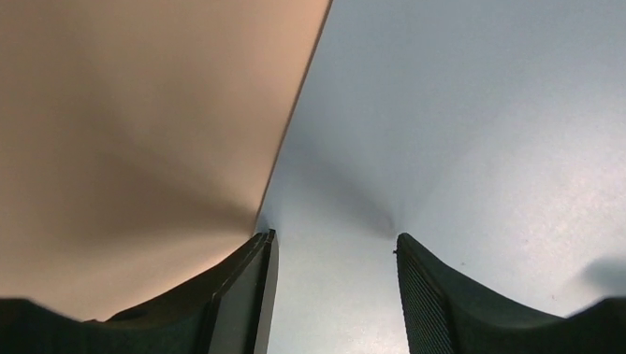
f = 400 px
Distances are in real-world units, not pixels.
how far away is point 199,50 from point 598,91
About 0.125 meters.
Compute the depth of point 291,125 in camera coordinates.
About 0.130 meters.
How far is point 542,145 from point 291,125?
About 0.085 meters.
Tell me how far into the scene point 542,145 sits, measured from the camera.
About 0.131 meters.
